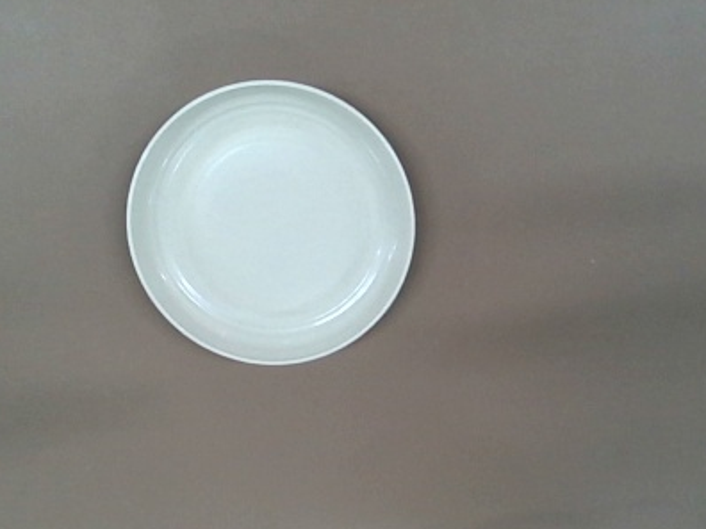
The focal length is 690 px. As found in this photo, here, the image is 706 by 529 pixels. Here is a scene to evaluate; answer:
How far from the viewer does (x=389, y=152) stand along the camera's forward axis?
46.7 cm

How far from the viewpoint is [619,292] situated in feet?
1.702

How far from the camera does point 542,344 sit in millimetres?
528

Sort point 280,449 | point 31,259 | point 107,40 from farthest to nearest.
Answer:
point 280,449
point 31,259
point 107,40

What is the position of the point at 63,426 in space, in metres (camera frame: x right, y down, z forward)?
(-0.233, 0.130, 0.537)

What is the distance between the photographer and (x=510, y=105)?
0.484 m

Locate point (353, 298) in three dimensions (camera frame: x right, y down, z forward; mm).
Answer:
(0, 25, 503)

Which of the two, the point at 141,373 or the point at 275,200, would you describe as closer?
the point at 275,200

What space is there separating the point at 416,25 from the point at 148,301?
0.273 metres

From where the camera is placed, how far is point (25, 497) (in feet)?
1.815

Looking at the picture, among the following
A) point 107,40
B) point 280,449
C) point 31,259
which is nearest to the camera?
point 107,40

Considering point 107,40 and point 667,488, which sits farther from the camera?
point 667,488

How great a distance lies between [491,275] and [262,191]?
0.177m

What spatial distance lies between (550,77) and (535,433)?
0.270 meters

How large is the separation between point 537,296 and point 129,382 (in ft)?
1.048

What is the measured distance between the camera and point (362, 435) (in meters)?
0.544

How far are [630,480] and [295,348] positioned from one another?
0.298 m

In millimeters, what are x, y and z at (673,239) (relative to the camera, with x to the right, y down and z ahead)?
(232, -17, 510)

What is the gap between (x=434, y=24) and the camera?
1.540 feet

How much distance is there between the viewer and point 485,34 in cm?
47.2

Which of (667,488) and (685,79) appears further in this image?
(667,488)

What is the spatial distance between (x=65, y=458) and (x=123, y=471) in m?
0.049

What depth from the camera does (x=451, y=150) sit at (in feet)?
1.607
